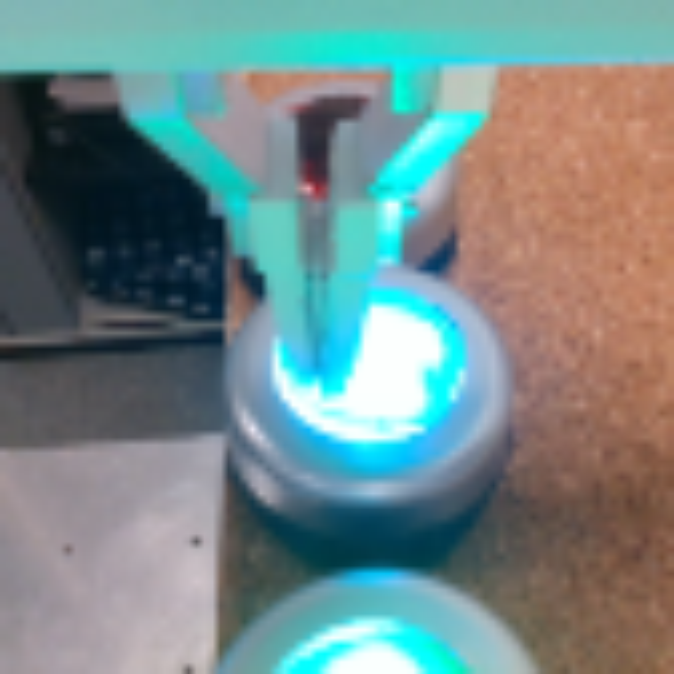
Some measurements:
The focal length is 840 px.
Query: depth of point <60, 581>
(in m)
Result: Depth: 0.61 m.
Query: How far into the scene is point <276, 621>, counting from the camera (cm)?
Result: 16 cm.
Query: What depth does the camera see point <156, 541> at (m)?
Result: About 0.63 m.
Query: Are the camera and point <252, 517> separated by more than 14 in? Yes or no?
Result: no
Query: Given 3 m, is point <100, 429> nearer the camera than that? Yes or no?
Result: yes
